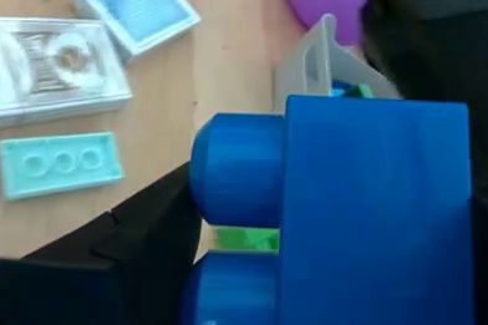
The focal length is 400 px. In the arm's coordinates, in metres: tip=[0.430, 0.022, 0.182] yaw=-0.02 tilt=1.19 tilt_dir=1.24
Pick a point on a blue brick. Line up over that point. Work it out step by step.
Blue brick: pixel (349, 207)
Where the gripper would land: (309, 174)
Error right in the image: about -0.008 m (as if seen from straight overhead; perspective puts the point's pixel right of the landing spot)
Error up in the image: about -0.020 m
Image right, in the arm's axes = (cos(yaw), sin(yaw)) = (cos(-0.02), sin(-0.02)) = (1.000, -0.020)
Image up, in the arm's axes = (-sin(yaw), cos(yaw)) = (0.020, 1.000)
Move = error right * image right + error up * image up = -0.008 * (1.000, -0.020) + (-0.020) * (0.020, 1.000) = (-0.008, -0.020) m
Target = tip + move = (0.430, 0.022) + (-0.008, -0.020) = (0.422, 0.002) m
Length of the move = sqrt((-0.008)^2 + (-0.020)^2) = 0.022 m
Lined up to begin with (within 0.02 m)? 0.022 >= 0.02, so no
